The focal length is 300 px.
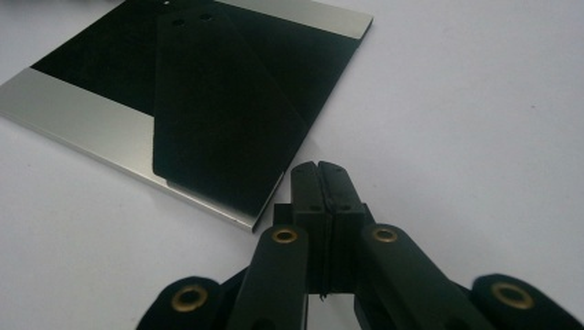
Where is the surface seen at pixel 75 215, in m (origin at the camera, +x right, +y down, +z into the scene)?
(-0.089, 0.021, 0.122)

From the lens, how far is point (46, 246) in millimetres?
115

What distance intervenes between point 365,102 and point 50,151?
156mm

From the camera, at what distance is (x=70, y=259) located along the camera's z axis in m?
0.11

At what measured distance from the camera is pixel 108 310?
10.3cm

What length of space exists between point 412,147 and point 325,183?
7.2 centimetres

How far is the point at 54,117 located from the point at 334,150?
140 millimetres

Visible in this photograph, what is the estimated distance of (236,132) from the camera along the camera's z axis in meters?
0.14

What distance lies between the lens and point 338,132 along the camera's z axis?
0.15 m

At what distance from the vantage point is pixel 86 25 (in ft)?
0.63

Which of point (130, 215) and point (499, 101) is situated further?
point (499, 101)

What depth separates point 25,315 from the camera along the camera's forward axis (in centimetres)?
10.2

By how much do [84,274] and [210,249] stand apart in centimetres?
4.6

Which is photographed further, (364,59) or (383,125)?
(364,59)

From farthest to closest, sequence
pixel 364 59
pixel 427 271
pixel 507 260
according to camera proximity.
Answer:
pixel 364 59
pixel 507 260
pixel 427 271

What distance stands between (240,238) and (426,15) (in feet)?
0.62

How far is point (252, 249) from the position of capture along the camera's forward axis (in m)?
0.12

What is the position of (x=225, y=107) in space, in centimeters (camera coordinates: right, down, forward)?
(-3.3, -2.8, 14.9)

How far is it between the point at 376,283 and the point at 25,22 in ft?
0.85

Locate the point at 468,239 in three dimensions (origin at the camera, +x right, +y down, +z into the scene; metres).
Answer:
(0.070, 0.030, 0.117)

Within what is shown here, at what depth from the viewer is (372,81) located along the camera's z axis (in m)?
0.17

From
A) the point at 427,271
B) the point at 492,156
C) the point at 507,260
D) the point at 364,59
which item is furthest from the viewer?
the point at 364,59
